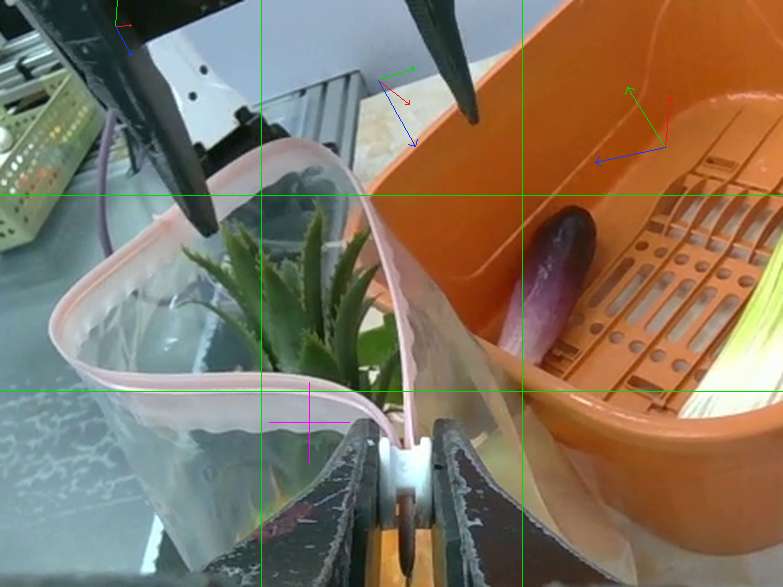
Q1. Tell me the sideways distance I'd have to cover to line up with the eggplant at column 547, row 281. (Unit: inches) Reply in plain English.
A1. Estimate: 3.2 inches to the right.

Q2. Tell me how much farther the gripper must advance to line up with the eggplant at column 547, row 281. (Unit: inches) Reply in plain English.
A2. Roughly 10.2 inches ahead of the tips.

